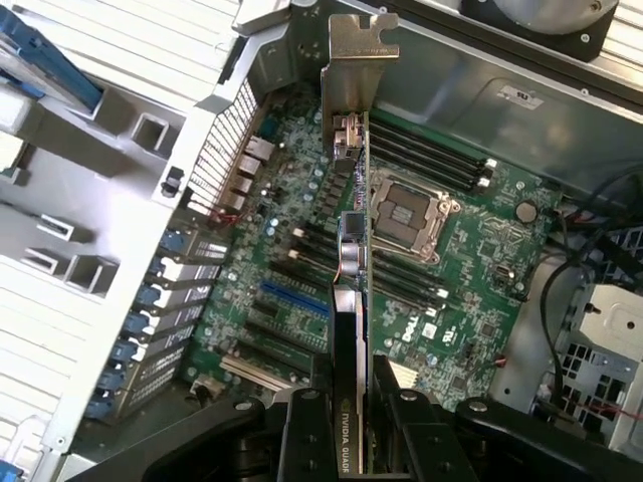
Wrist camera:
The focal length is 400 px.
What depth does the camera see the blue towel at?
I'd need a view that shows the blue towel, and this one doesn't.
